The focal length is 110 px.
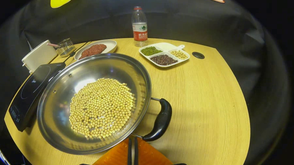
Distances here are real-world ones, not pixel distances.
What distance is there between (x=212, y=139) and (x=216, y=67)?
298mm

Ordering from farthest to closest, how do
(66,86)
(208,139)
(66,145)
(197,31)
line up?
(197,31)
(66,86)
(208,139)
(66,145)

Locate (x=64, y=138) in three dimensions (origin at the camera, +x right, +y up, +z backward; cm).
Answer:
(-15.6, -11.9, -12.5)

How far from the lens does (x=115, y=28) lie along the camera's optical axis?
1.674ft

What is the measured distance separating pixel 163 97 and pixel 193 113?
83 millimetres

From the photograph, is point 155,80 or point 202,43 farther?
point 202,43

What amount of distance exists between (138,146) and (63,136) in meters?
0.159

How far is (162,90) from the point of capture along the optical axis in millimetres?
262

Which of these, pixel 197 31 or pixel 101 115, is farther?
pixel 197 31

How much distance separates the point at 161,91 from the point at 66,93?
253mm

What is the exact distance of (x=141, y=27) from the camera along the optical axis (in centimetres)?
37.6

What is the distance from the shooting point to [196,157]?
13.6 cm

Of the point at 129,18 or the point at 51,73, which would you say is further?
the point at 129,18

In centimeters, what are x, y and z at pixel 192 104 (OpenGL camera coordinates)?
(10.9, -5.5, -22.8)

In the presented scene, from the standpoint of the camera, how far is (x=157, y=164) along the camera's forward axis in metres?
0.069

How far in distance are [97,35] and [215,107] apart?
0.704m

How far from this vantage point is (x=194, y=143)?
0.160 m

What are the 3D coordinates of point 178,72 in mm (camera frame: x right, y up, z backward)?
(97, 35, -312)

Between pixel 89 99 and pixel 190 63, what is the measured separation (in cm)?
34.3

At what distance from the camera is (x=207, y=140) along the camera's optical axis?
16.1cm

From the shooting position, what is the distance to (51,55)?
454mm

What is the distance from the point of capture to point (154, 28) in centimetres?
48.2

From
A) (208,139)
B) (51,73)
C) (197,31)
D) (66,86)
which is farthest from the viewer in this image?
(197,31)
